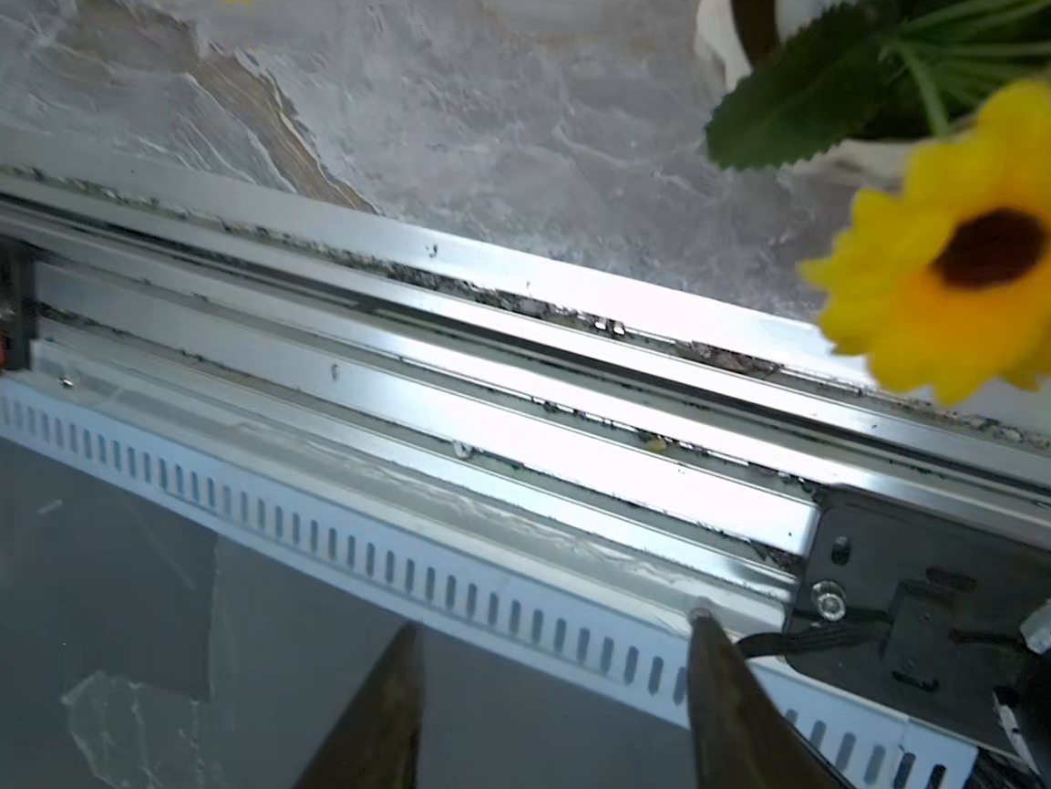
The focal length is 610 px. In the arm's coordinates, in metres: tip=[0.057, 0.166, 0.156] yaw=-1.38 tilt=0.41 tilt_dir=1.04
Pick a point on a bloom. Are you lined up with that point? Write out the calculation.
Bloom: at (1026, 230)
Going straight down, the gripper lands at: (687, 372)
Offset right in the image ≈ 0.054 m
Offset up in the image ≈ 0.063 m
Image right, in the arm's axes = (cos(yaw), sin(yaw)) = (cos(-1.38), sin(-1.38)) = (0.190, -0.982)
Image up, in the arm's axes = (-sin(yaw), cos(yaw)) = (0.982, 0.190)
Move = offset right × image right + offset up × image up = 0.054 × (0.190, -0.982) + 0.063 × (0.982, 0.190) = (0.072, -0.041) m
Target = tip + move = (0.057, 0.166) + (0.072, -0.041) = (0.129, 0.125) m
Distance to move = √(0.072² + (-0.041)²) = 0.083 m
Lined up (within 0.02 m)? 0.083 ≥ 0.02, so no
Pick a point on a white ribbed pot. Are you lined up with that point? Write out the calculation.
White ribbed pot: at (862, 161)
Going straight down, the gripper lands at: (687, 372)
Offset right in the image ≈ 0.047 m
Offset up in the image ≈ 0.072 m
Image right, in the arm's axes = (cos(yaw), sin(yaw)) = (cos(-1.38), sin(-1.38)) = (0.190, -0.982)
Image up, in the arm's axes = (-sin(yaw), cos(yaw)) = (0.982, 0.190)
Move = offset right × image right + offset up × image up = 0.047 × (0.190, -0.982) + 0.072 × (0.982, 0.190) = (0.080, -0.032) m
Target = tip + move = (0.057, 0.166) + (0.080, -0.032) = (0.137, 0.134) m
Distance to move = √(0.080² + (-0.032)²) = 0.086 m
Lined up (within 0.02 m)? 0.086 ≥ 0.02, so no
